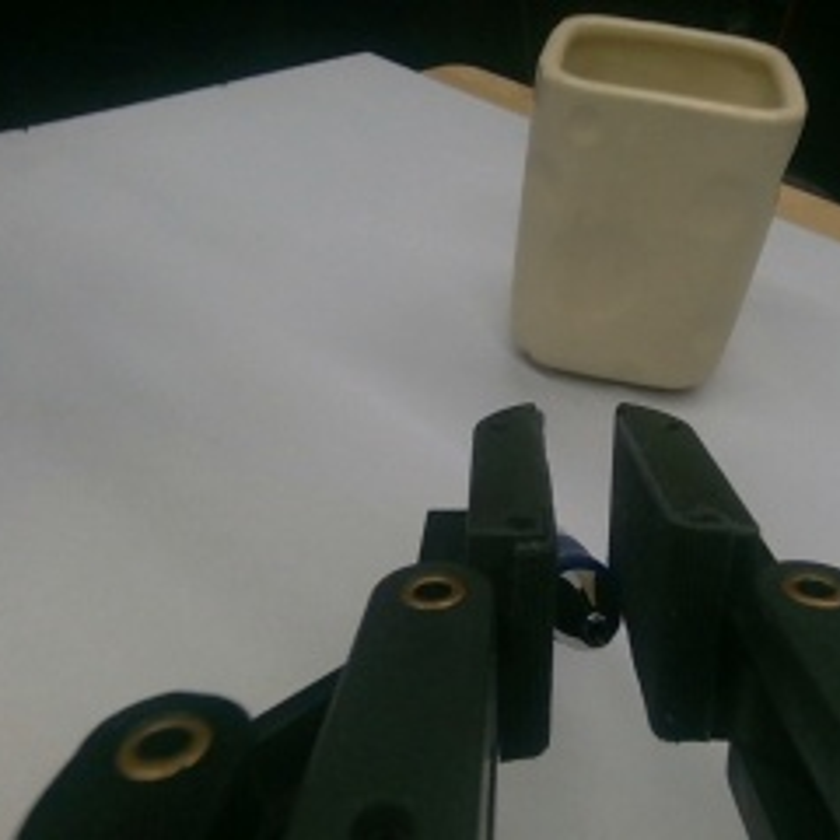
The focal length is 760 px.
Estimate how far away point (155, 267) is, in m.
0.32
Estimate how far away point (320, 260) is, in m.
0.34
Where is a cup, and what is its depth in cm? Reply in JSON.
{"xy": [670, 106], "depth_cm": 21.6}
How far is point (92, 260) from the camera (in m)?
0.32
